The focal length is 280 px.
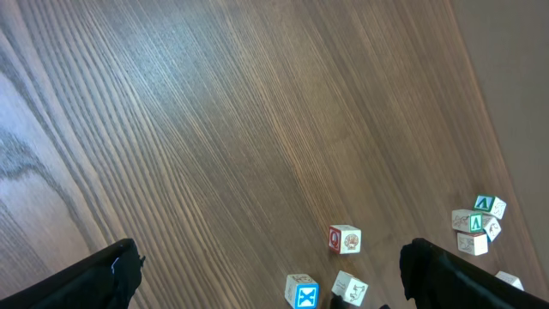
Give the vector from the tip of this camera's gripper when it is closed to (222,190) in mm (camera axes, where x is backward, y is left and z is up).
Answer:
(-232, 60, -7)

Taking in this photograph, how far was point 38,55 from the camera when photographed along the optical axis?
26.8cm

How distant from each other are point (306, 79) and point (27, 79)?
0.30 metres

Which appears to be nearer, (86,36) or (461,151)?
(86,36)

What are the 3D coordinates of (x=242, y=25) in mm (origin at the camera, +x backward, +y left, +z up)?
(-338, 40, 158)

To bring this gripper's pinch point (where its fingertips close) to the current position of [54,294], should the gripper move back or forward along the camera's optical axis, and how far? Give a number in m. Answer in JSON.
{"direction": "back", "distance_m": 0.035}

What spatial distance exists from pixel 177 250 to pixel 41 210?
0.14m

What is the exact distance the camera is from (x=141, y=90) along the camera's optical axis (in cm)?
29.9

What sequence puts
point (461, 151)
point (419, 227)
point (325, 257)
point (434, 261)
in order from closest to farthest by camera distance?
point (434, 261)
point (325, 257)
point (419, 227)
point (461, 151)

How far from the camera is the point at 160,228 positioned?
304 mm

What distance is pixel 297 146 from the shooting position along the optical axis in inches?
14.22

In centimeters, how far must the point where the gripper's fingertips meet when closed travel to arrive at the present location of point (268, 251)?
26.6

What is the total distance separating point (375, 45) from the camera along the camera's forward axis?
16.06 inches

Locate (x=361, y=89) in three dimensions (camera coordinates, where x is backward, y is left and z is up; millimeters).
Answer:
(-398, -124, 94)

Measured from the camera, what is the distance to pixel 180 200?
0.31 metres

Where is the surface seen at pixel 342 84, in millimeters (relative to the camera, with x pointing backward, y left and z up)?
(-387, -94, 98)

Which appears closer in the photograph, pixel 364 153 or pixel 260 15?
pixel 260 15

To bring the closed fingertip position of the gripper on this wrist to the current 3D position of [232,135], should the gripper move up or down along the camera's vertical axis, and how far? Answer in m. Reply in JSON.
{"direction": "up", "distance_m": 0.057}

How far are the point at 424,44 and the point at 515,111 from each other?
0.809 feet

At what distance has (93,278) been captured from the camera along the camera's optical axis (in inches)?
2.85

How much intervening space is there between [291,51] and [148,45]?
17.0 centimetres

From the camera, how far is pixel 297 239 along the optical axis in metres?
0.36

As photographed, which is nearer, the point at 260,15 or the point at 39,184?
the point at 39,184

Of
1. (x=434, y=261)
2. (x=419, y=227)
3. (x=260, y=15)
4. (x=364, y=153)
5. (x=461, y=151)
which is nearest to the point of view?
(x=434, y=261)

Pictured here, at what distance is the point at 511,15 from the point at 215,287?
687mm

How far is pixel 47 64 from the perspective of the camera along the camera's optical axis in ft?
0.89

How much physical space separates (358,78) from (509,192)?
379 mm
